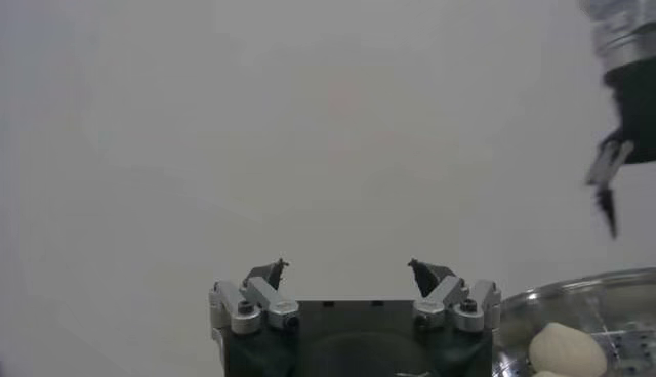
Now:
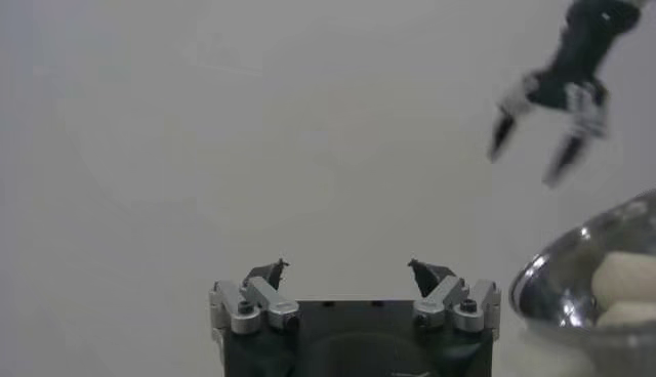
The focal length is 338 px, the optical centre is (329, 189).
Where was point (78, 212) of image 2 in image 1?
[66, 164]
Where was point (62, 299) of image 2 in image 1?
[30, 245]
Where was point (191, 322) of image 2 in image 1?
[152, 295]
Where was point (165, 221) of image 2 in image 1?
[150, 194]
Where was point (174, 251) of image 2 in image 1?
[152, 224]
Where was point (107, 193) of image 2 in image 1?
[99, 152]
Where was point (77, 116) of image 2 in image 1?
[87, 71]
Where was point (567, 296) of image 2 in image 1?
[505, 352]
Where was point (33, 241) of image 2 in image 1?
[14, 182]
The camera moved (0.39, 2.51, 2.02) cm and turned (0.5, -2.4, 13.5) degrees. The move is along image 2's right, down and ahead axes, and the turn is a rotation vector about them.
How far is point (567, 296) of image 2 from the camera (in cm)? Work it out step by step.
Same point in image 1: (505, 352)
Lens distortion: small
Without the rotation = (505, 352) rotated by (-0.5, 2.4, -13.5) degrees = (559, 311)
Parallax in y = 311 - 296 = 15 px
Pixels from centre = 311 - 189 = 122 px
Depth = (focal length * move down - pixels from centre * move ahead) / parallax = (338 * 2.51 - 122 * 2.02) / 15 = (848.38 - 246.44) / 15 = 601.94 / 15 = 40.1 cm
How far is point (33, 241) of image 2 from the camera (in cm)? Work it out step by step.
Same point in image 1: (14, 182)
Lens distortion: small
Without the rotation = (14, 182) rotated by (-0.5, 2.4, -13.5) degrees = (46, 255)
Parallax in y = 255 - 241 = 14 px
Pixels from centre = 255 - 189 = 66 px
Depth = (focal length * move down - pixels from centre * move ahead) / parallax = (338 * 2.51 - 66 * 2.02) / 14 = (848.38 - 133.32) / 14 = 715.06 / 14 = 51.1 cm
